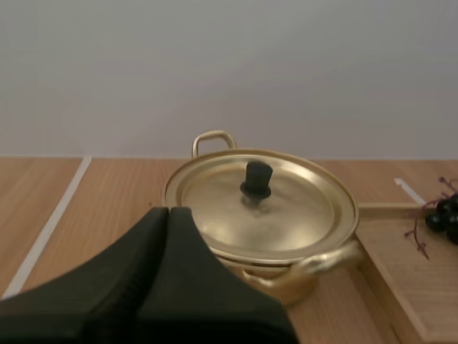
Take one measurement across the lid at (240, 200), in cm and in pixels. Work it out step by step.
Physical size ≈ 19.8 cm
Edge pixels: (171, 177), (348, 237)
Size in the image = sqrt((348 - 171)^2 + (237 - 177)^2) = 187 px
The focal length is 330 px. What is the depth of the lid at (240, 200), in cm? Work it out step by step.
Depth = focal length * physical size / size in the image = 330 * 19.8 / 187 = 34.9 cm
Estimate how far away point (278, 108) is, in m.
0.559
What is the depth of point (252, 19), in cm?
49.3
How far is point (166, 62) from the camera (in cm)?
52.1
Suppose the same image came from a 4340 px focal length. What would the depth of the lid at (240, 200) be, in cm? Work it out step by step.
Depth = focal length * physical size / size in the image = 4340 * 19.8 / 187 = 459.5 cm
